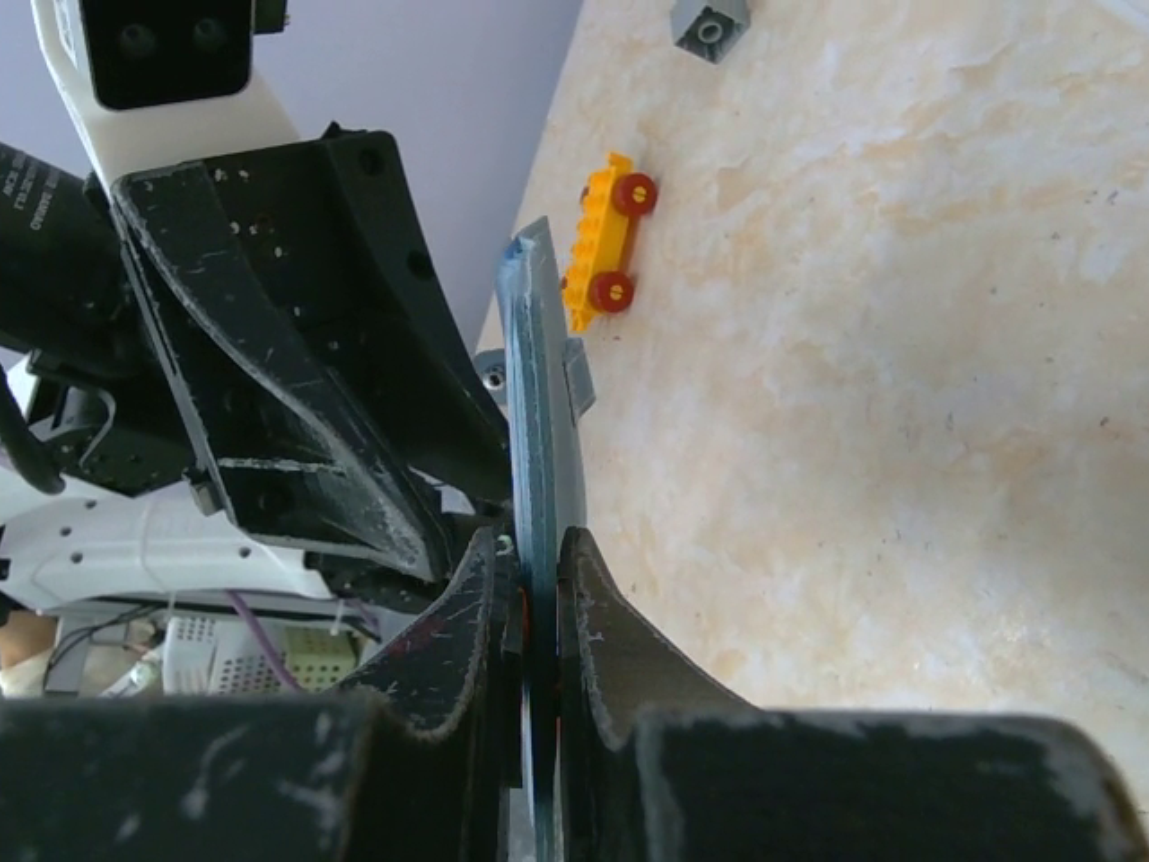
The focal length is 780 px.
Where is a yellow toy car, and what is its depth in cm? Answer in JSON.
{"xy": [616, 198], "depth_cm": 50.1}
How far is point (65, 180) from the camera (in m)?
0.25
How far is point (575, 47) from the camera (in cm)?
67.2
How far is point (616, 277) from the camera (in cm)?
50.6
